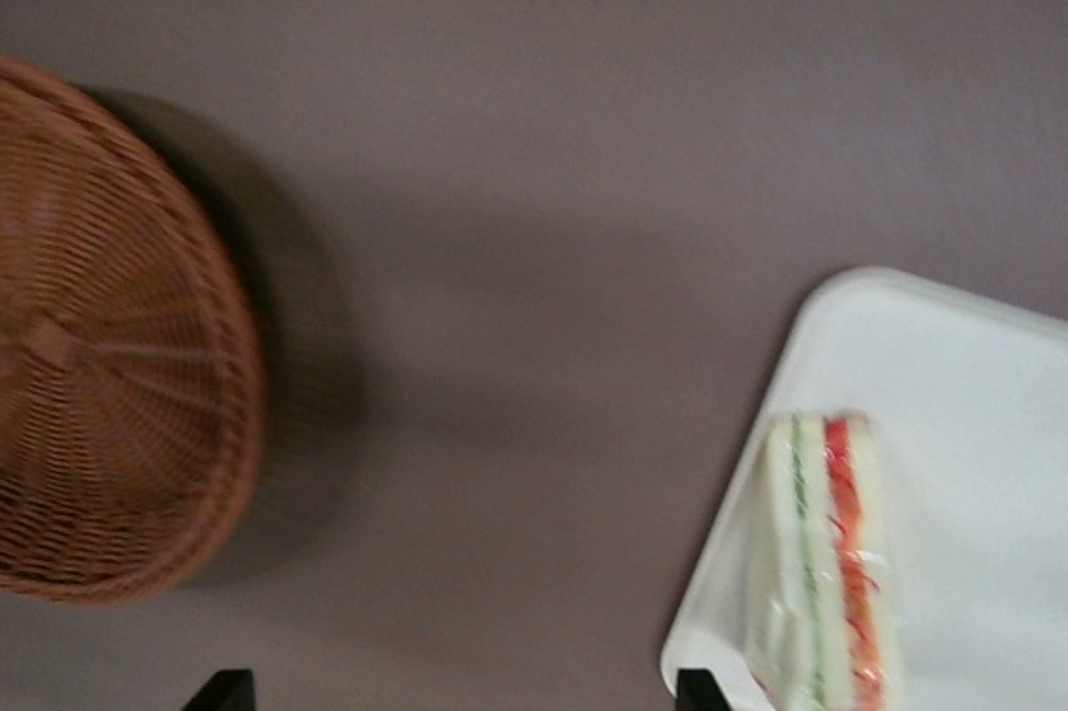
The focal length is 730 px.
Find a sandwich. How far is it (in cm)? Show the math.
Location: (826, 575)
Opposite edges: (742, 580), (889, 569)
Size in pixels = √((889 − 742)² + (580 − 569)²) = 147 px
Actual size ≈ 7.3 cm
Distance = focal length × actual size / size in pixels = 730 × 7.3 / 147 = 36.3 cm
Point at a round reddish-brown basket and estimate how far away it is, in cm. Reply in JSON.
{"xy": [84, 331], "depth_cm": 40.4}
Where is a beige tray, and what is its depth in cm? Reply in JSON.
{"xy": [1020, 426], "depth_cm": 34.2}
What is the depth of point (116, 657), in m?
0.498
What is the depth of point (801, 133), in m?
0.322
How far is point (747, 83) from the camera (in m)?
0.320
